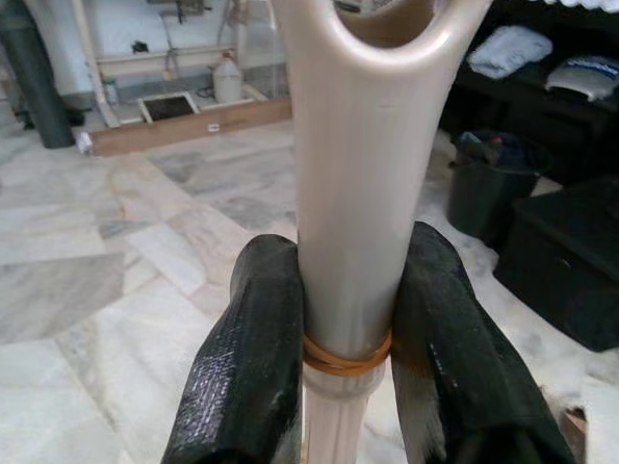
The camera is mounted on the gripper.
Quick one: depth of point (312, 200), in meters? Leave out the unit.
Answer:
0.069
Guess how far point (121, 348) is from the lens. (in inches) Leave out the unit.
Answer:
39.7
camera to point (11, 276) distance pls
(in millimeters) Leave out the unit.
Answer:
1193
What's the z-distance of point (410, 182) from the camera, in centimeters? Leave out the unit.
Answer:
6.7
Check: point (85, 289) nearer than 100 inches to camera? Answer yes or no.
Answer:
Yes
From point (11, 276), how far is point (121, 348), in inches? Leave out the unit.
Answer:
17.9
